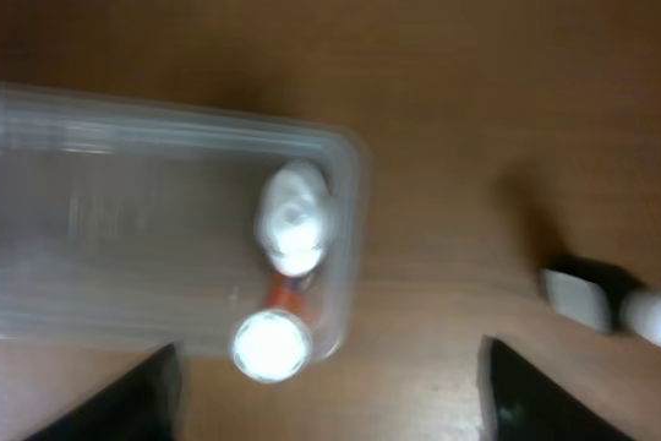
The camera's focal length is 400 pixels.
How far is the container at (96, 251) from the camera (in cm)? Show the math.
Physical size ≈ 20.0 cm
Edges: (129, 346), (149, 105)
Size in pixels = √((149 - 129)² + (346 - 105)²) = 242 px
Distance = focal length × physical size / size in pixels = 400 × 20.0 / 242 = 33.1 cm
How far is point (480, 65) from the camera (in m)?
0.323
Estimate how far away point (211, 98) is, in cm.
32.1
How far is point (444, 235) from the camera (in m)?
0.329
